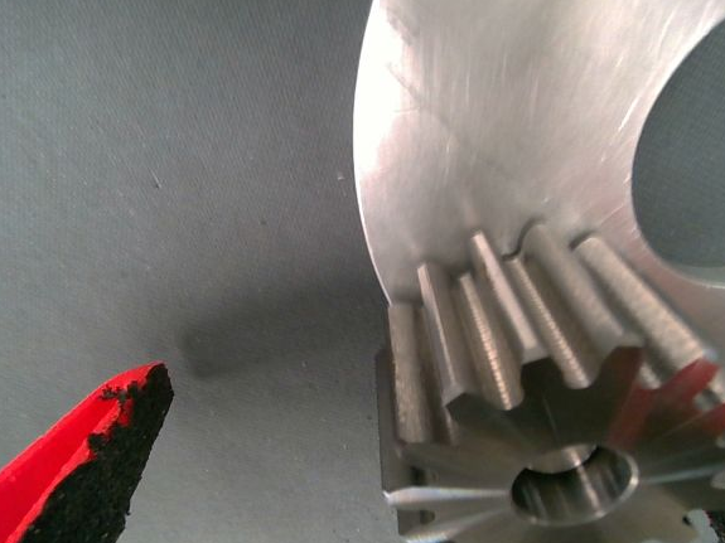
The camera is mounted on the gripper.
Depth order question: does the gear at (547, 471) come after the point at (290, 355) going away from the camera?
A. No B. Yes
A.
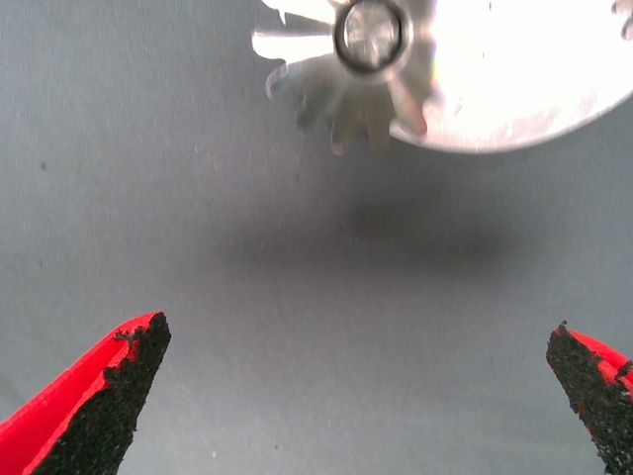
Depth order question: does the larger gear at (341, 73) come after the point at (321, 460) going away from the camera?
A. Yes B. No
B.
